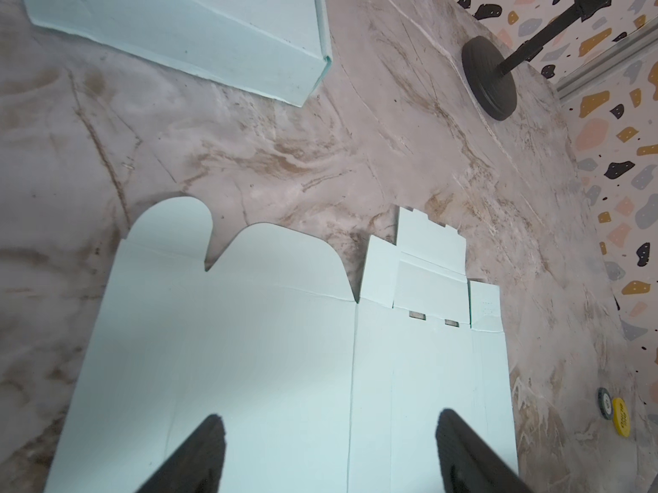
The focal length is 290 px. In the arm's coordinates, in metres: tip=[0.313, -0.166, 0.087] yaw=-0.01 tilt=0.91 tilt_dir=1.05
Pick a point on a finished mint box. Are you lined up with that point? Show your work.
Finished mint box: pixel (254, 45)
Where the gripper would land, going straight down: (251, 405)
Error right in the image ≈ -0.025 m
Error up in the image ≈ 0.188 m
Image right, in the arm's axes = (cos(yaw), sin(yaw)) = (cos(-0.01), sin(-0.01)) = (1.000, -0.010)
Image up, in the arm's axes = (-sin(yaw), cos(yaw)) = (0.010, 1.000)
Move = error right × image right + error up × image up = -0.025 × (1.000, -0.010) + 0.188 × (0.010, 1.000) = (-0.023, 0.188) m
New position = tip + move = (0.313, -0.166) + (-0.023, 0.188) = (0.290, 0.022) m
Distance to move = √((-0.023)² + 0.188²) = 0.189 m
Lined up (within 0.02 m)? 0.189 ≥ 0.02, so no
